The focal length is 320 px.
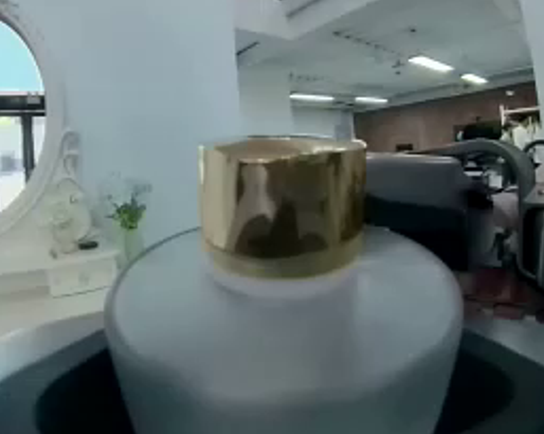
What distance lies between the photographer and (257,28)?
303.0 cm

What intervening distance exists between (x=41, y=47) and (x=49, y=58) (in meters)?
0.038

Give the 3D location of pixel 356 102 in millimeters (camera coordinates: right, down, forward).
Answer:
(1304, -1723, 4556)

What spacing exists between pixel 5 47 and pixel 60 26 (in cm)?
17.2

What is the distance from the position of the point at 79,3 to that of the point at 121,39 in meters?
0.171

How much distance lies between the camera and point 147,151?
0.953m

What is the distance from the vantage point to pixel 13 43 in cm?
67.3

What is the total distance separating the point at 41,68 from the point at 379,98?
4.722 m

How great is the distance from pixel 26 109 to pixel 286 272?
100.9cm

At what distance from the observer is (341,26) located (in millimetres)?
3141

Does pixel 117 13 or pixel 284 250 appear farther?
pixel 117 13

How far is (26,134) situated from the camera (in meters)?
0.756

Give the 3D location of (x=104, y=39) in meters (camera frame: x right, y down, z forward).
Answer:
(-0.518, -0.518, 0.807)

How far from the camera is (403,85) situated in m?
4.436

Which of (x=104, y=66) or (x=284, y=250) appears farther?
(x=104, y=66)

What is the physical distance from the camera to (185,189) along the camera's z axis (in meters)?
1.059

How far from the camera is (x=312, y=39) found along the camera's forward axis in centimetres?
339.8

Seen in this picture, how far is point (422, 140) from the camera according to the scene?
182.54 inches

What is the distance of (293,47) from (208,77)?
3.043 meters

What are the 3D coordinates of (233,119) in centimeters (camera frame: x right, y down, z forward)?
(-15.0, -37.2, 118.6)
